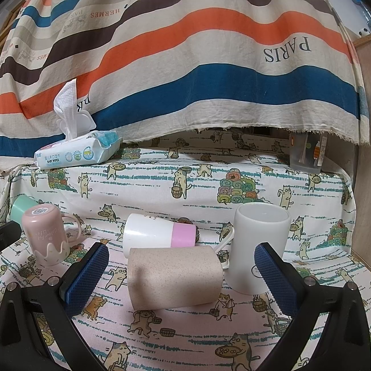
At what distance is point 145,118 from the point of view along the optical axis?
349 millimetres

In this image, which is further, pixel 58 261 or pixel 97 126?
pixel 97 126

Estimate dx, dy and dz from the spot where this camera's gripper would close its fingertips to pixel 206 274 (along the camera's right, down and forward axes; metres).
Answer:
(0.024, 0.052, 0.040)

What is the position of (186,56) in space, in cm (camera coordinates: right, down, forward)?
(0.2, -23.9, 26.0)

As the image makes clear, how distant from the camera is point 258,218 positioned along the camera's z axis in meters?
0.19

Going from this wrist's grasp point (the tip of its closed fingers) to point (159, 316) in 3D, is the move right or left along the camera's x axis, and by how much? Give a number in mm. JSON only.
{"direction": "left", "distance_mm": 29}

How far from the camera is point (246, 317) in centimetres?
15.7

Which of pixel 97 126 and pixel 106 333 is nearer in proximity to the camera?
pixel 106 333

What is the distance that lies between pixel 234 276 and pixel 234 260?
0.079ft

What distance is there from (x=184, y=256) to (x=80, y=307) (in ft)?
0.45

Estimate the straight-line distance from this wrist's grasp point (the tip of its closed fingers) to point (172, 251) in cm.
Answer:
7.7

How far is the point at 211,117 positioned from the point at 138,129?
0.612 feet

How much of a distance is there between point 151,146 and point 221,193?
0.800ft

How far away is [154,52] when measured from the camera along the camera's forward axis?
11.09 inches

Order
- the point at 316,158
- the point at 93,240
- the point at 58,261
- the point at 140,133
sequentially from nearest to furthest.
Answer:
the point at 58,261 → the point at 316,158 → the point at 93,240 → the point at 140,133

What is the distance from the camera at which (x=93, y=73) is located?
33.2 cm

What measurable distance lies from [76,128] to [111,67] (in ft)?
0.54

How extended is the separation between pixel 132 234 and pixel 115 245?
3.84 inches

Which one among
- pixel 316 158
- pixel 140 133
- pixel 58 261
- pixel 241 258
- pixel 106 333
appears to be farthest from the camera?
pixel 140 133

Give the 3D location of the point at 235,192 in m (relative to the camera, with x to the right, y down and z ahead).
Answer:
(0.088, 0.011, 0.296)

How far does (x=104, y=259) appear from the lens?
9.8 centimetres

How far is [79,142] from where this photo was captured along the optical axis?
0.30 m

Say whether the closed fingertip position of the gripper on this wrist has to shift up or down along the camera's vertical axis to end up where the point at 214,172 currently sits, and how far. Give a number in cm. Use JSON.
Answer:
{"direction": "up", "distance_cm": 6.5}

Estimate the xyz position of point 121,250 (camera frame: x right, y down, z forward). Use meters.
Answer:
(-0.119, 0.119, 0.292)

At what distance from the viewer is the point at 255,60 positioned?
0.810 ft

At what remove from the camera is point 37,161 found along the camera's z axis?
1.035 ft

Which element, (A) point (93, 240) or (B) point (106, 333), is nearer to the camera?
(B) point (106, 333)
